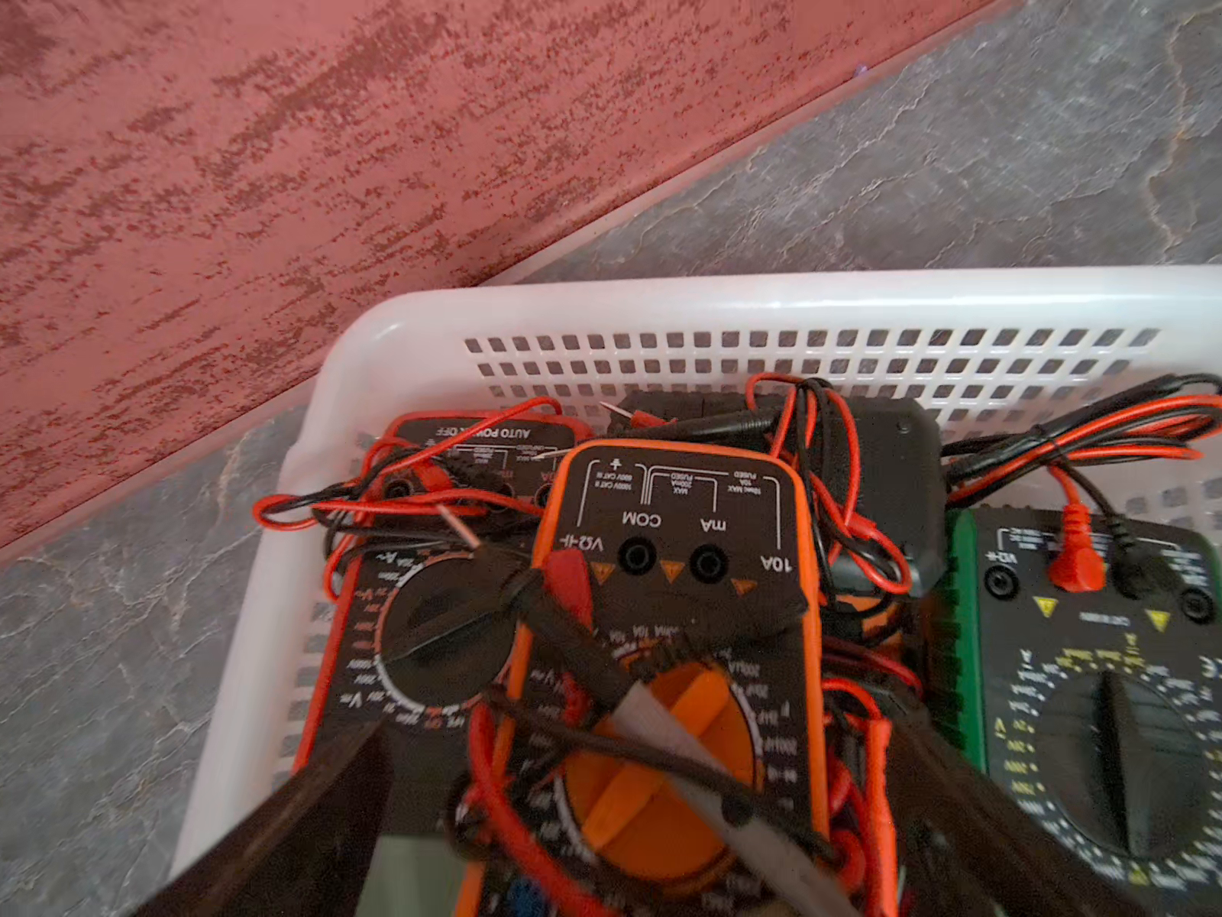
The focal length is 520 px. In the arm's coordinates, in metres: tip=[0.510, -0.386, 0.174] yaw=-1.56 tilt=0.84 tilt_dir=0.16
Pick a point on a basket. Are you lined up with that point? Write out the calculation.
Basket: at (777, 306)
Going straight down, the gripper lands at: (637, 742)
Gap right in the picture ≈ 0.043 m
Gap up in the picture ≈ 0.123 m
Picture right, in the arm's axes = (cos(yaw), sin(yaw)) = (cos(-1.56), sin(-1.56)) = (0.011, -1.000)
Picture up, in the arm's axes = (-sin(yaw), cos(yaw)) = (1.000, 0.011)
Move = gap right · picture right + gap up · picture up = 0.043 · (0.011, -1.000) + 0.123 · (1.000, 0.011) = (0.123, -0.042) m
Goal = tip + move = (0.510, -0.386) + (0.123, -0.042) = (0.633, -0.428) m
Length of the move = √(0.123² + (-0.042)²) = 0.130 m
Lined up (within 0.02 m)? 0.130 ≥ 0.02, so no
